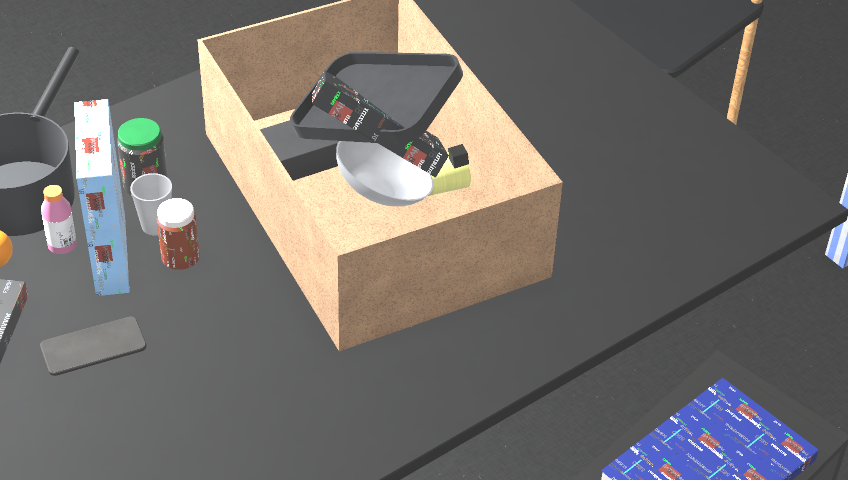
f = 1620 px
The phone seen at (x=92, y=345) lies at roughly 2.6 meters from the camera.
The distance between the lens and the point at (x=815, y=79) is 4.6 meters.
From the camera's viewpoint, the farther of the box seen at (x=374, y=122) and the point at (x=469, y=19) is the point at (x=469, y=19).
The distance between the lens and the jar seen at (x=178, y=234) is 2.7 meters.
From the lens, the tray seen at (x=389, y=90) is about 2.8 meters away.
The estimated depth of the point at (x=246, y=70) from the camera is 3.0 meters.
